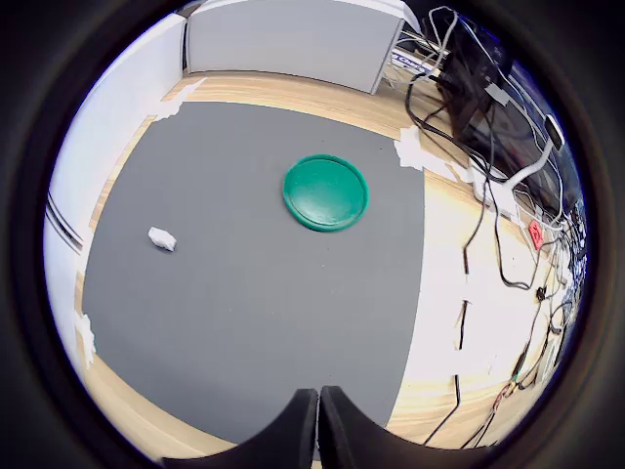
### If you measured from the camera, would the spot at (314, 319) or the spot at (238, 72) be closer?
The spot at (314, 319).

### The spot at (355, 318) or the spot at (507, 265), farther from camera?
The spot at (507, 265).

### How far does the spot at (314, 319) sit from the spot at (272, 222)?
About 98 mm.

### Which one is more distant from the lens: the spot at (338, 112) or the spot at (272, 222)?
The spot at (338, 112).

### Distance between the spot at (507, 265) and the spot at (495, 385) please
About 183 mm.

### How far into the scene is the spot at (495, 385), counting from the camera?
About 218 mm.

